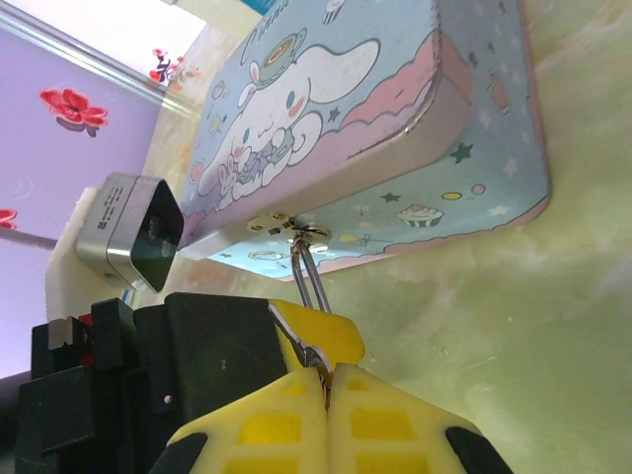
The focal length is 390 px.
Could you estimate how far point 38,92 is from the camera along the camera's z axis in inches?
29.02

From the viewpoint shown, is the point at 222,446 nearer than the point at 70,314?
Yes

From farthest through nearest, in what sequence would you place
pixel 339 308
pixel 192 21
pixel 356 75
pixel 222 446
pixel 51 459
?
pixel 192 21
pixel 339 308
pixel 356 75
pixel 51 459
pixel 222 446

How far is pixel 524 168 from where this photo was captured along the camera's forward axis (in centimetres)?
12.2

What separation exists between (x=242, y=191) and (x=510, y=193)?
102 millimetres

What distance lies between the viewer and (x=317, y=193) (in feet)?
0.42

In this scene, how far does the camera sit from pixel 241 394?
0.12 meters

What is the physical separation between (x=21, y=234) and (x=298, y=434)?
2.622 feet

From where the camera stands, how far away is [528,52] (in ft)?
0.52

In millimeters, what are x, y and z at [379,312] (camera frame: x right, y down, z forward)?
(29, 36, 185)

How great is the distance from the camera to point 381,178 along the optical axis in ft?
0.38

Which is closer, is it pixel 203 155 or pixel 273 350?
pixel 273 350

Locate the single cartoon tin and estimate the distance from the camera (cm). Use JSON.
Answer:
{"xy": [395, 129], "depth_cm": 9.9}

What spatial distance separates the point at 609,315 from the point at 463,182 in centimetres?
6.0

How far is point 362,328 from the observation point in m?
0.19

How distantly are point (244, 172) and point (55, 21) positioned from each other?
841 mm

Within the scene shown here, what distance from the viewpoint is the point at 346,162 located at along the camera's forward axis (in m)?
0.11

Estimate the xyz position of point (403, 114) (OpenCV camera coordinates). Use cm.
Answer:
(2.2, -3.2, 9.8)
